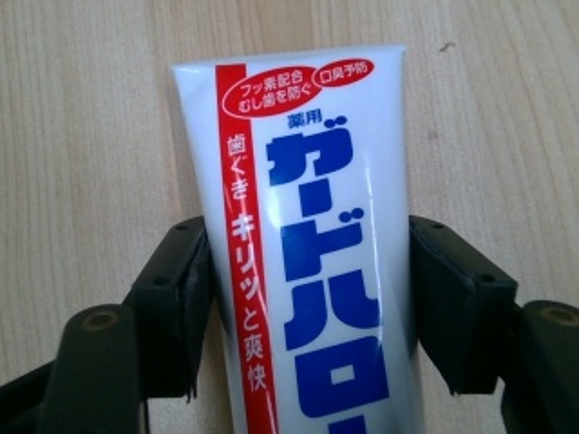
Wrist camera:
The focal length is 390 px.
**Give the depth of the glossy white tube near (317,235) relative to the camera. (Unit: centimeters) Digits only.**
7.7

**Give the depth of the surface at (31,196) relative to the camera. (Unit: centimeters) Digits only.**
10.7

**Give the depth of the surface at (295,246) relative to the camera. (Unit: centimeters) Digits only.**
7.7

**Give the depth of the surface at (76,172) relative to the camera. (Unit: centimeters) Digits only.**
10.8

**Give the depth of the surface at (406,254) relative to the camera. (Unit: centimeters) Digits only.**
8.2

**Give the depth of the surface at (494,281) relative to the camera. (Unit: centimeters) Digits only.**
6.7

